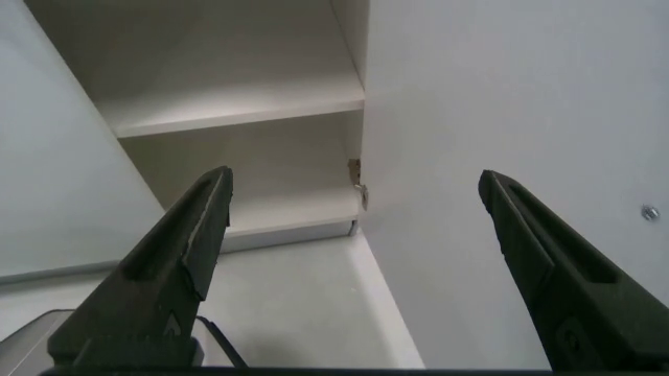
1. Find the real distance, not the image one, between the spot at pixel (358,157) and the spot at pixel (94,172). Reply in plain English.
I'd say 443 millimetres.
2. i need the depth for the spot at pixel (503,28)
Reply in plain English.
I'd estimate 225 millimetres.
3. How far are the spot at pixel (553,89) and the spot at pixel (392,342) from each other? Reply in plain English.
Roughly 590 millimetres in a straight line.
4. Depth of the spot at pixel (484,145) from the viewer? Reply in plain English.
The camera is 273 millimetres from the spot at pixel (484,145).
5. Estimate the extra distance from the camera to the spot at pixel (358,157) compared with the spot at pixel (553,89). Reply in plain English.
Depth difference is 461 millimetres.
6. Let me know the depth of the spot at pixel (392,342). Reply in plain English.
It's 664 millimetres away.
